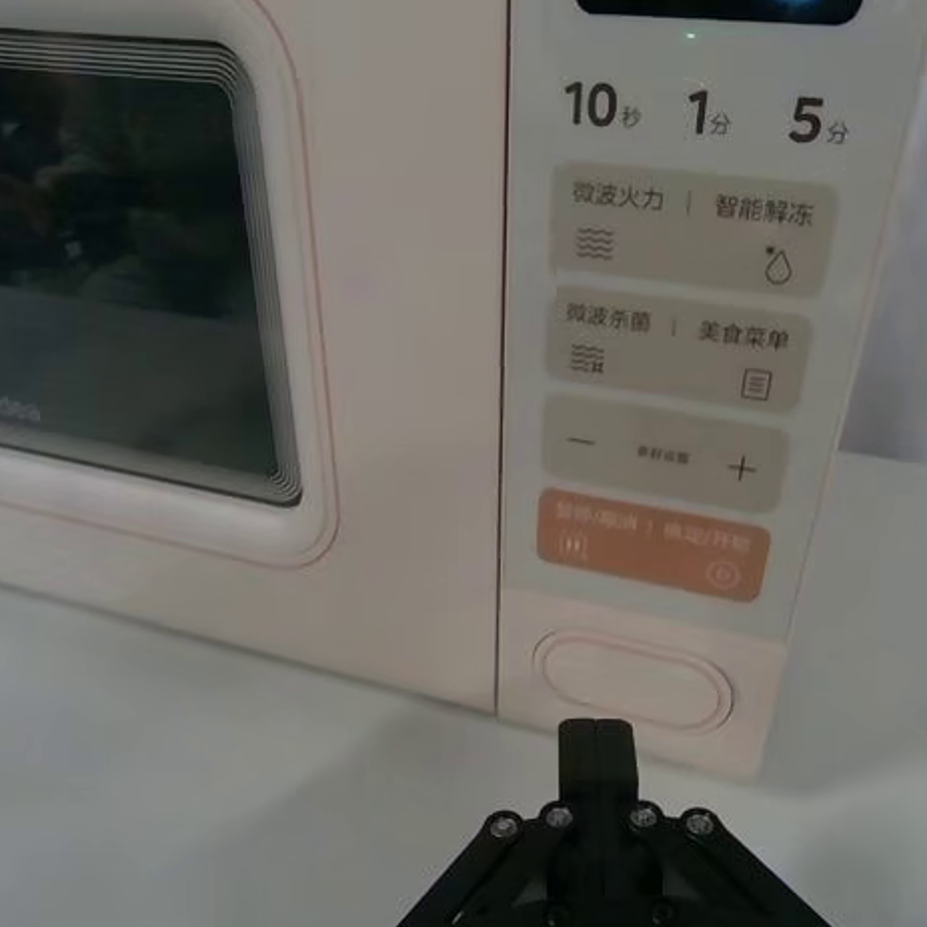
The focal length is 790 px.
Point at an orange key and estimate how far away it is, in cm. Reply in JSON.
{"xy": [643, 555], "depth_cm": 20.5}
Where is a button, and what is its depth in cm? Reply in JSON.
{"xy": [635, 675], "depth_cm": 22.4}
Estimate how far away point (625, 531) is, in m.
0.20
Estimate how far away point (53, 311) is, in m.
0.23
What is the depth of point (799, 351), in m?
0.17
